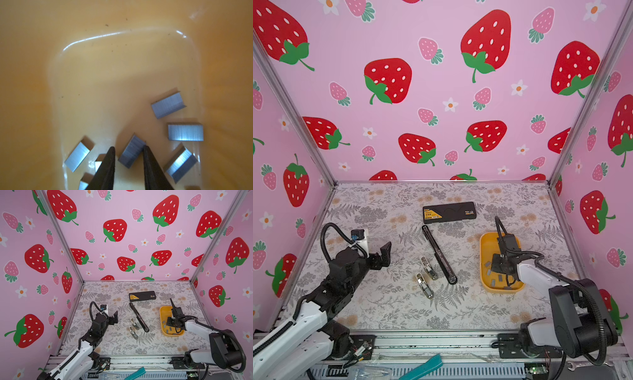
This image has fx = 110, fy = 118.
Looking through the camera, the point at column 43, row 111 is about 0.10 m away.
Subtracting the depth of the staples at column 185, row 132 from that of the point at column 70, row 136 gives 0.02 m.
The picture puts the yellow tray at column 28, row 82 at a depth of 0.09 m.
